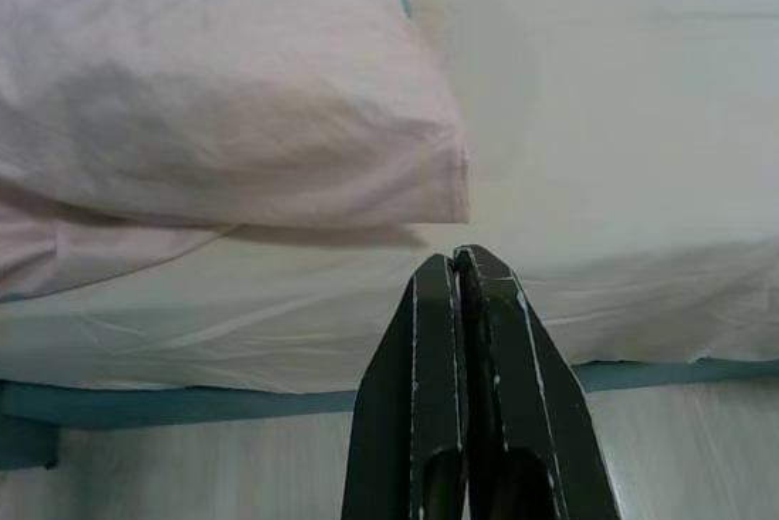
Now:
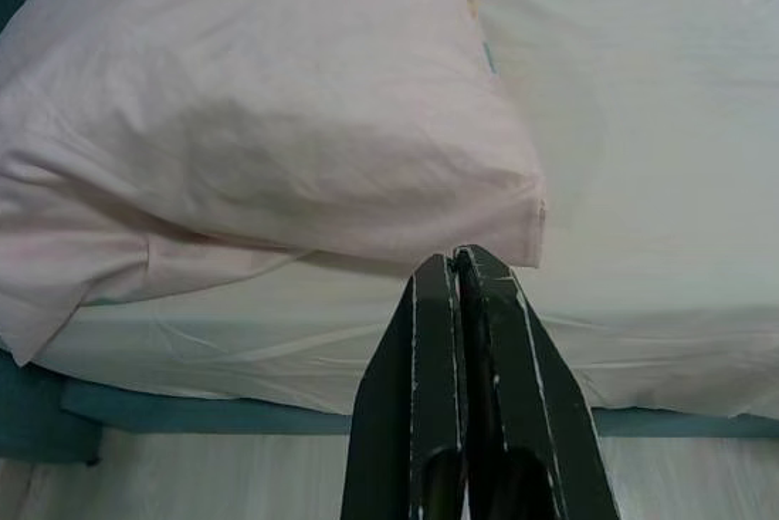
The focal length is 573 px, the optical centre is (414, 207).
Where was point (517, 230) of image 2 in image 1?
[439, 184]
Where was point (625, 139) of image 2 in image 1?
[560, 85]
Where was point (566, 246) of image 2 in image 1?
[503, 200]
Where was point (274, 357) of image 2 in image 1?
[208, 340]
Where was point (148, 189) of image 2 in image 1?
[37, 170]
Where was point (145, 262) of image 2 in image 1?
[53, 250]
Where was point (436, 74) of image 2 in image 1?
[342, 23]
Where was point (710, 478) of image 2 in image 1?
[680, 424]
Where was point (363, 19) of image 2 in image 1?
out of view
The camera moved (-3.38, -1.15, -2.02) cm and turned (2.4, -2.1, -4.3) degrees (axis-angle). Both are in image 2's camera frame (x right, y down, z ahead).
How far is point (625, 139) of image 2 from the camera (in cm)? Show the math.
Match in image 1: (560, 85)
Lens distortion: small
Without the rotation = (560, 85) rotated by (-2.4, 2.1, 4.3) degrees = (589, 121)
Disparity in x = 589 - 625 = -36 px
Pixels from centre = 589 - 414 = 175 px
Depth = (focal length * move right - pixels from centre * move ahead) / disparity = (573 * (-3.38) - 175 * (-2.02)) / (-36) = (-1936.74 - (-353.5)) / (-36) = -1583.24 / (-36) = 44.0 cm
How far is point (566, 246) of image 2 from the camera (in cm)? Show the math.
Match in image 1: (503, 200)
Lens distortion: small
Without the rotation = (503, 200) rotated by (-2.4, 2.1, 4.3) degrees = (524, 232)
Disparity in x = 524 - 566 = -42 px
Pixels from centre = 524 - 414 = 110 px
Depth = (focal length * move right - pixels from centre * move ahead) / disparity = (573 * (-3.38) - 110 * (-2.02)) / (-42) = (-1936.74 - (-222.2)) / (-42) = -1714.54 / (-42) = 40.8 cm
